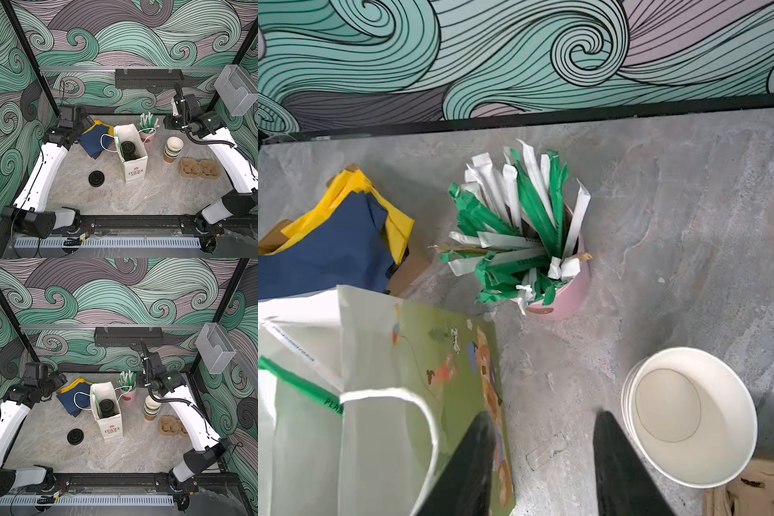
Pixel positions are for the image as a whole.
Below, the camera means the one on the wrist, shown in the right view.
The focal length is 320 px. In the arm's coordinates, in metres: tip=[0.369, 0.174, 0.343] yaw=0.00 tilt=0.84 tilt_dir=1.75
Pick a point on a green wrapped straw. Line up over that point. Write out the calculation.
Green wrapped straw: pixel (299, 386)
Where the gripper would land: (590, 386)
Offset right in the image: about -0.226 m
Offset up in the image: about 0.007 m
Image right, in the arm's axes = (cos(yaw), sin(yaw)) = (cos(0.00), sin(0.00)) = (1.000, 0.000)
Image up, in the arm's axes = (-sin(yaw), cos(yaw)) = (0.000, 1.000)
Move = offset right * image right + offset up * image up = -0.226 * (1.000, 0.000) + 0.007 * (0.000, 1.000) = (-0.226, 0.007) m
Target = tip + move = (0.369, 0.174) + (-0.226, 0.007) = (0.143, 0.181) m
Length of the move = sqrt((-0.226)^2 + 0.007^2) = 0.226 m
Lined up to begin with (within 0.02 m)? 0.226 >= 0.02, so no
